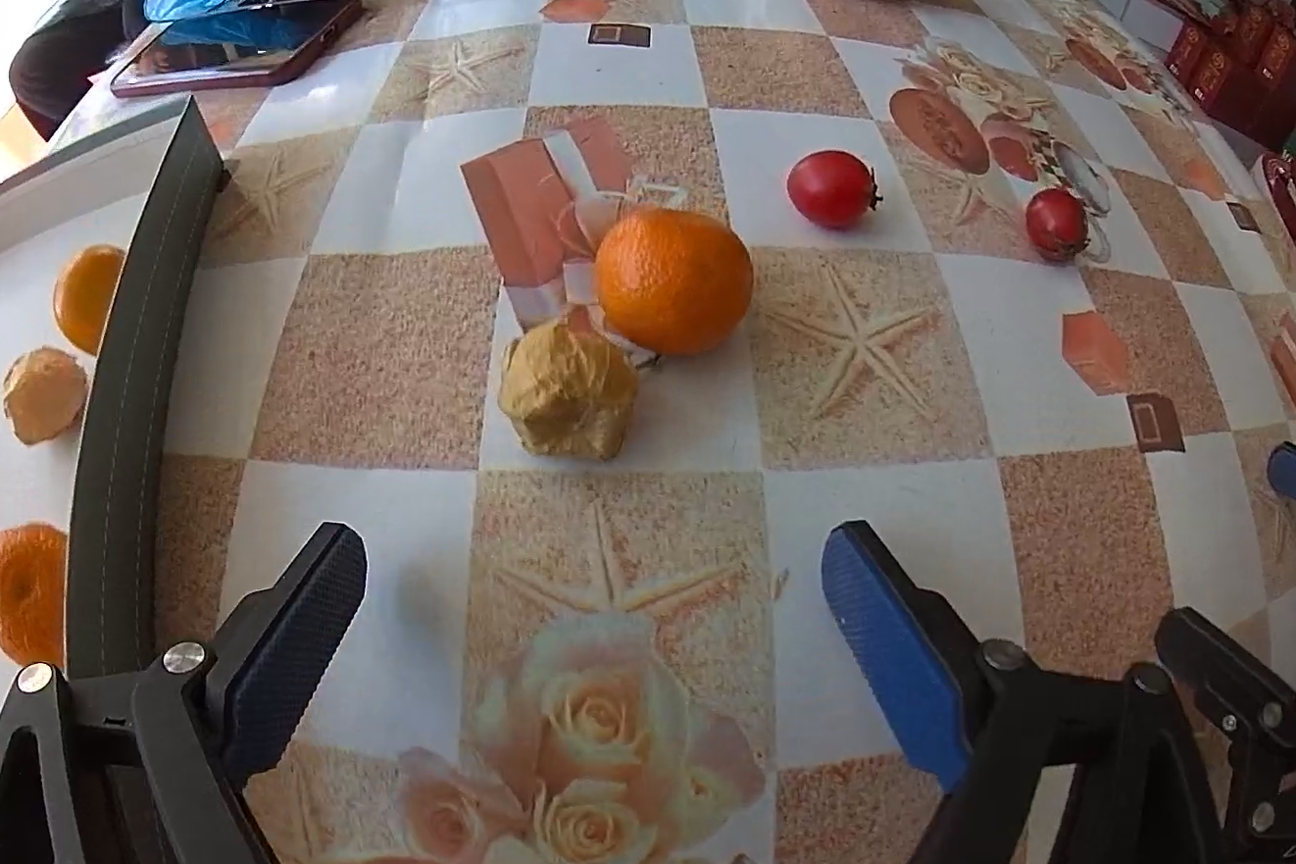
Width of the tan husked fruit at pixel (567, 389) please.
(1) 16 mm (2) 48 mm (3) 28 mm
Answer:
(3) 28 mm
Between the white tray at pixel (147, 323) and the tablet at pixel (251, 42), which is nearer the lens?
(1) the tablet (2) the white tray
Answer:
(2) the white tray
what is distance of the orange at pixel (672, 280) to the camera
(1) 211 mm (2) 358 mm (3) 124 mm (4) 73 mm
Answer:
(3) 124 mm
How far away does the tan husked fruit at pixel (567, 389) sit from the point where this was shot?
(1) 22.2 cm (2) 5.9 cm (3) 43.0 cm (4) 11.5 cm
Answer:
(4) 11.5 cm
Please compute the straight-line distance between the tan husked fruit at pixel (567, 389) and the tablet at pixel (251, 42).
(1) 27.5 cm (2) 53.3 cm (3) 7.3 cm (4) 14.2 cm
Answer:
(1) 27.5 cm
